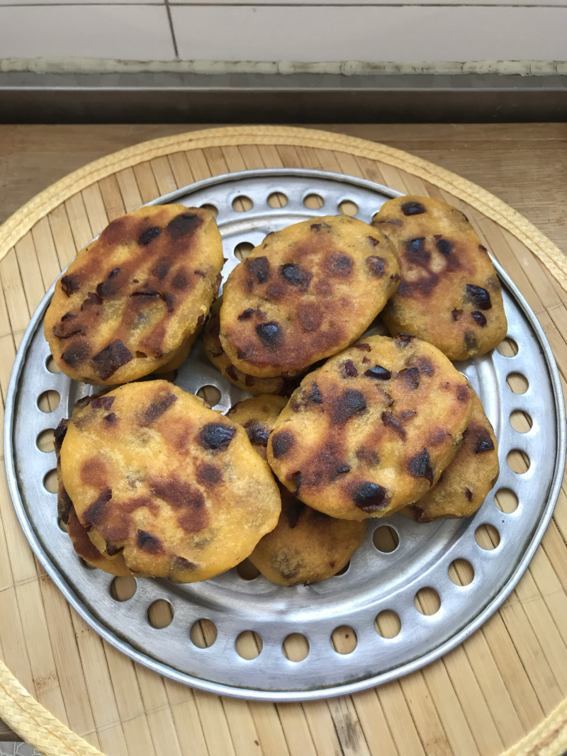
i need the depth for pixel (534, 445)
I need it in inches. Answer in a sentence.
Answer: The distance from the camera to pixel (534, 445) is 17.7 inches.
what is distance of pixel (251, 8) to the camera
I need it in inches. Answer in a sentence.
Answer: The scene depth at pixel (251, 8) is 20.3 inches.
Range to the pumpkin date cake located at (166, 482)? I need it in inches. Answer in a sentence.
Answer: As far as I can tell, the pumpkin date cake located at (166, 482) is 14.7 inches from the camera.
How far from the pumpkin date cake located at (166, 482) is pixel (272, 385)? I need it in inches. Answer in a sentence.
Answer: The distance from pixel (272, 385) to the pumpkin date cake located at (166, 482) is 2.8 inches.
